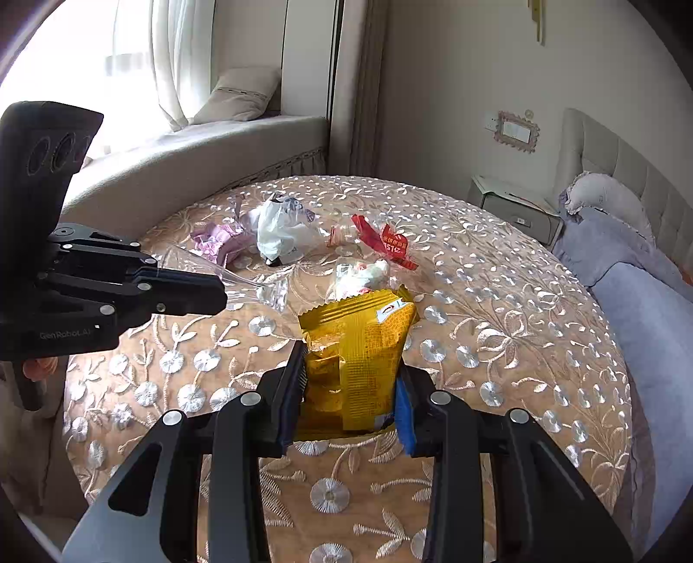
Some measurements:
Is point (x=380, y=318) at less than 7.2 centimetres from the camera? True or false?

false

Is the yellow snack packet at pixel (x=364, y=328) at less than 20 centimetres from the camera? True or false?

true

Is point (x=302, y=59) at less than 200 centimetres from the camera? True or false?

true

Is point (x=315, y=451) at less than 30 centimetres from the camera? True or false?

true

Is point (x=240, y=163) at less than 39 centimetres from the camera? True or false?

false

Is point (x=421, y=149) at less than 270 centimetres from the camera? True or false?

true

